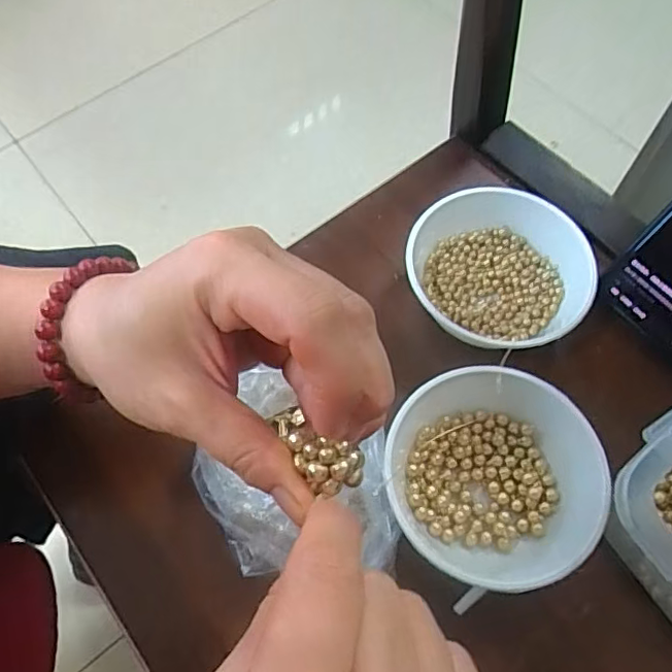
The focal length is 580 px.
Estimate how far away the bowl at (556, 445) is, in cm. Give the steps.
Opposite edges: (384, 476), (610, 476)
Actual size: about 12.6 cm
Size in pixels = 610 - 384 = 226 px
Distance = focal length * actual size / size in pixels = 580 * 12.6 / 226 = 32.3 cm
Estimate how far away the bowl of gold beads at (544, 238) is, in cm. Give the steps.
Opposite edges: (405, 268), (597, 268)
Actual size: about 12.5 cm
Size in pixels = 597 - 405 = 192 px
Distance = focal length * actual size / size in pixels = 580 * 12.5 / 192 = 37.8 cm
